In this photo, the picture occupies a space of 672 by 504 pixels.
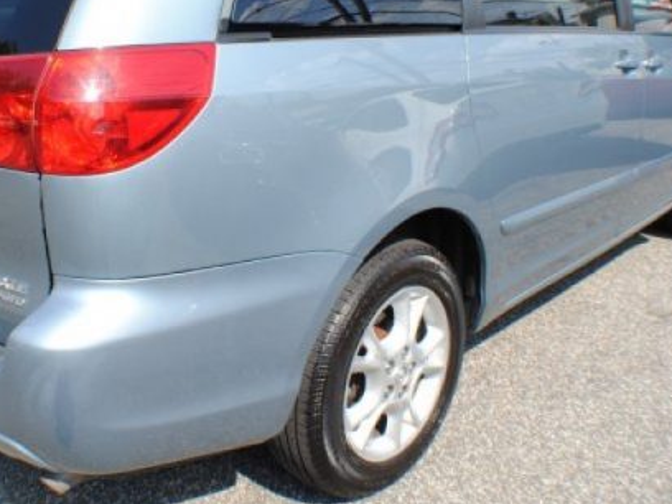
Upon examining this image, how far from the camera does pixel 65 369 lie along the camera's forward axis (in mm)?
1732

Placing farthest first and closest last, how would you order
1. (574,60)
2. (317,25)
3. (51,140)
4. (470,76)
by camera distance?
1. (574,60)
2. (470,76)
3. (317,25)
4. (51,140)

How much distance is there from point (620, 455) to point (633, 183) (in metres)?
1.41

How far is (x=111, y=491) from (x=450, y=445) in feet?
3.68

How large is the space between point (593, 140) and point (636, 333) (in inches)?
37.6

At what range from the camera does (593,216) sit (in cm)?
358

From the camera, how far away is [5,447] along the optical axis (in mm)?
1876

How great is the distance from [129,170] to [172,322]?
0.35 metres

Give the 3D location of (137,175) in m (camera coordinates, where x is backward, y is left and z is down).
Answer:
(-1.72, 0.42, -0.16)

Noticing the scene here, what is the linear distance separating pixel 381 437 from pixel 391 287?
498 mm

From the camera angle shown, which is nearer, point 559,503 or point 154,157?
point 154,157

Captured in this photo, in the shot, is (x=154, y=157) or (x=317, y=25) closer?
(x=154, y=157)

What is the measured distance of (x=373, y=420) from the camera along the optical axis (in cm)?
253

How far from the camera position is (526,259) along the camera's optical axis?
123 inches

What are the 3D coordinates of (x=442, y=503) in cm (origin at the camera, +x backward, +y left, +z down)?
(-261, -30, 73)

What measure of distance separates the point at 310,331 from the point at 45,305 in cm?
68

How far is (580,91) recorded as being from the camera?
3190 millimetres

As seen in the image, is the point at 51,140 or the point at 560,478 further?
the point at 560,478

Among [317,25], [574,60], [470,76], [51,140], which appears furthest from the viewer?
[574,60]

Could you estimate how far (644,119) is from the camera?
385cm

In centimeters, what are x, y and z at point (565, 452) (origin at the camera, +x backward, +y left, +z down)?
(-292, -73, 64)

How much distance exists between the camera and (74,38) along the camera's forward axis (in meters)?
1.68

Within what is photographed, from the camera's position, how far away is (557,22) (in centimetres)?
312
